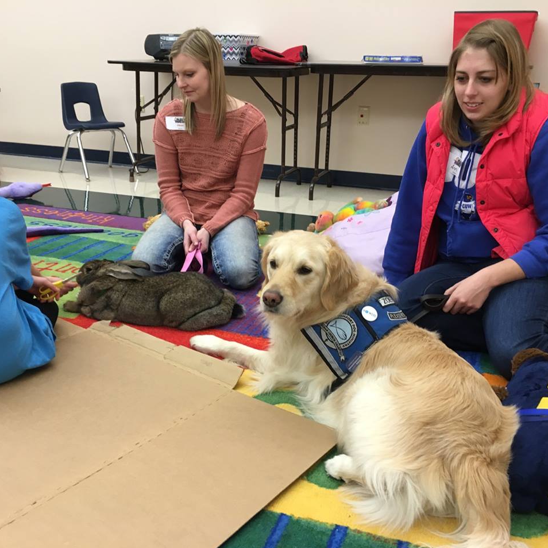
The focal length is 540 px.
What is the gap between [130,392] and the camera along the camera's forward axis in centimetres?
189

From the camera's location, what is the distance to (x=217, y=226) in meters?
3.04

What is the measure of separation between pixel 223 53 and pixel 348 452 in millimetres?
4446

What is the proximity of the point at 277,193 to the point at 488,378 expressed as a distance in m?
3.34

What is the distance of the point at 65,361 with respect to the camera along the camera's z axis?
2.04m

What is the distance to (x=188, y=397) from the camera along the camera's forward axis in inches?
73.7

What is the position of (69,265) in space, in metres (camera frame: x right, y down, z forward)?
(-1.20, -0.05, 3.15)

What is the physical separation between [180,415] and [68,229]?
2381 mm

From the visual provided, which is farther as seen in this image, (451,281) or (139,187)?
(139,187)

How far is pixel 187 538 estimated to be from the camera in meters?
1.32

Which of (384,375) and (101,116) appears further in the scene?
(101,116)

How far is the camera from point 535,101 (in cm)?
205

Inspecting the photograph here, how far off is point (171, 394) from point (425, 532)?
3.05 ft

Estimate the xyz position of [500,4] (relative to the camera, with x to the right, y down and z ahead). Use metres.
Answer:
(2.00, -2.38, 4.73)

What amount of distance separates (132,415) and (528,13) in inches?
180

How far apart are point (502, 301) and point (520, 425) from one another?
2.49 feet

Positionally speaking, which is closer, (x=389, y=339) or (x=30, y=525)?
(x=30, y=525)

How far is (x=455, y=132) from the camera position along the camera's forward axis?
218 cm

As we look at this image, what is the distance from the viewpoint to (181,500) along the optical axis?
1427mm

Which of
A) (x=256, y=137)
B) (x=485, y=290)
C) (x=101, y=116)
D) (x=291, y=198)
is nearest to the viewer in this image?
(x=485, y=290)

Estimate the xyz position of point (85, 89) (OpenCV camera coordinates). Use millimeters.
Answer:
(-2147, -2094, 6094)

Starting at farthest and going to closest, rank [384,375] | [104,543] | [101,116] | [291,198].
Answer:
[101,116], [291,198], [384,375], [104,543]

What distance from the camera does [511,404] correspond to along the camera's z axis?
165 centimetres
